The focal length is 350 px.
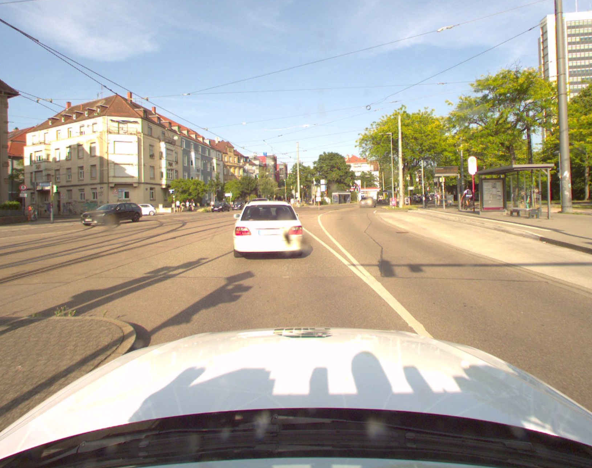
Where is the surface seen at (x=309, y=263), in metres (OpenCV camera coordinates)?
(0.33, 0.66, 8.55)

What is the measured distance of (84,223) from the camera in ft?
95.4

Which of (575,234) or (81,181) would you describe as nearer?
(575,234)

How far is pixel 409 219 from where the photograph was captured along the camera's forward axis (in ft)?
71.3

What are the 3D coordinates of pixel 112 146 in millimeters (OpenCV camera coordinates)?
(-26496, -12447, 49801)

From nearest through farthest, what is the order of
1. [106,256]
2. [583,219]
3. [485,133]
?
[106,256]
[583,219]
[485,133]

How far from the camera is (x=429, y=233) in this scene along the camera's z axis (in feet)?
45.8

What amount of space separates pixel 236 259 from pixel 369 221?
14.2 metres

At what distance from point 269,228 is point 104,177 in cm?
5074

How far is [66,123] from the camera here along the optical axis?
177 ft

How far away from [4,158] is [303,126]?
94.2 ft

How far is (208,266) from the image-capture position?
8.08m

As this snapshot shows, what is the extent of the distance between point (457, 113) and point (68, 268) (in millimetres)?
27622

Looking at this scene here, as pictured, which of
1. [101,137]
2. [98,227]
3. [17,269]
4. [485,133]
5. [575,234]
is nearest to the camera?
[17,269]

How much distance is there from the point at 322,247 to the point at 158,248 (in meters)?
5.16

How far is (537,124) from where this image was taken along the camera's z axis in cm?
2366

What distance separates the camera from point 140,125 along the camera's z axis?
171 feet

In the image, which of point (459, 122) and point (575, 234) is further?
point (459, 122)

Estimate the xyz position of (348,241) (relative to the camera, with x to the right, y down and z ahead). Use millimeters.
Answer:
(1789, 244, 12186)

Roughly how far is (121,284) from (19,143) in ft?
260

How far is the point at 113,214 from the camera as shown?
958 inches

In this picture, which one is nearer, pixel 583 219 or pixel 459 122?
pixel 583 219

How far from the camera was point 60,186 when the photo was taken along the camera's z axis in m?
55.4
